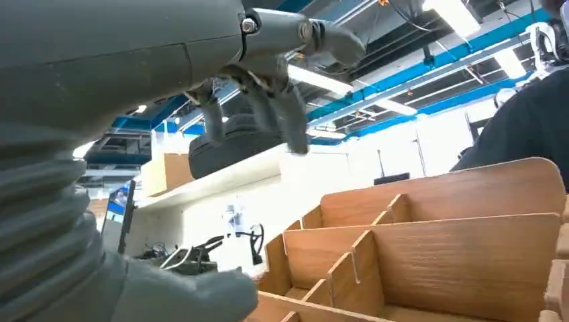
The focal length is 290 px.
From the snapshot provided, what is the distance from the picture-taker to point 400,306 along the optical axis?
18.7cm

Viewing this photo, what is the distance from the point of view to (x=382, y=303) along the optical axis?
0.633 ft

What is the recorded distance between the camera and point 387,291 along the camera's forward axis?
19.2 cm

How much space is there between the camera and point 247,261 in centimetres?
57.5

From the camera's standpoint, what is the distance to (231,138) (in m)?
0.67

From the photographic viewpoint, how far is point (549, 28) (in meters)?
1.58

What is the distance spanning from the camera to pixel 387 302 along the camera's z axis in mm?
193

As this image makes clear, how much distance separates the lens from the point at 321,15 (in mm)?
2828
